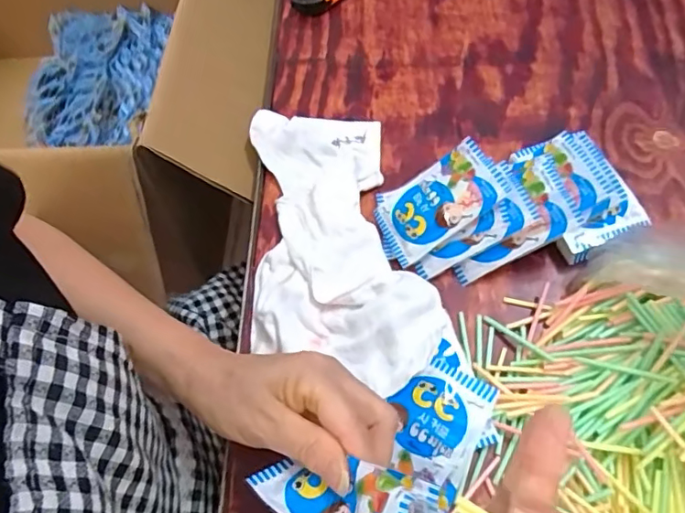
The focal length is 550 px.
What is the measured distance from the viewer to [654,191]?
47.7 centimetres

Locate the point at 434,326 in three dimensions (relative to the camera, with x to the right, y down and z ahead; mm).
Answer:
(68, 52, 404)

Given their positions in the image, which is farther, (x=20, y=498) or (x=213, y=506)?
(x=213, y=506)

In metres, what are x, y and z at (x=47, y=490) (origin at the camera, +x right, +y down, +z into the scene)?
(-0.116, 0.092, 0.215)

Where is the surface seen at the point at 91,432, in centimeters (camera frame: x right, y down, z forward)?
(-11.7, 8.2, 25.3)

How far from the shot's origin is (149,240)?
49.0 centimetres

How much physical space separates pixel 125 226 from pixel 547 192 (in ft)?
1.149

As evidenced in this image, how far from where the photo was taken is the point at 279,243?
1.502ft

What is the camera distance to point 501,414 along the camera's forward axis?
0.384 meters

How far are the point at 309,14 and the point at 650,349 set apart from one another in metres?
0.473

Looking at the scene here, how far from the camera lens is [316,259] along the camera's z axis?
0.448 meters

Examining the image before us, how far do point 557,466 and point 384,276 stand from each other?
22.2 centimetres

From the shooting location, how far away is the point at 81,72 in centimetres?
74.9

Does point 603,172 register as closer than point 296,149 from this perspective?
Yes

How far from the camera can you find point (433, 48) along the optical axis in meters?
0.565

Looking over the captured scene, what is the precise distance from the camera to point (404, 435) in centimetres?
37.8

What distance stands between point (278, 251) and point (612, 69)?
377 millimetres

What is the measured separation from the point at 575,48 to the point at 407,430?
426 mm

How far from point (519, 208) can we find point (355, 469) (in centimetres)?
24.7

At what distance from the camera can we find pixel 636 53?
552 millimetres

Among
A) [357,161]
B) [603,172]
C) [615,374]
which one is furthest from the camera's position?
[357,161]

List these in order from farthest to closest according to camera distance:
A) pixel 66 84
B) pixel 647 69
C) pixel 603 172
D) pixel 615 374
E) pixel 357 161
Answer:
1. pixel 66 84
2. pixel 647 69
3. pixel 357 161
4. pixel 603 172
5. pixel 615 374
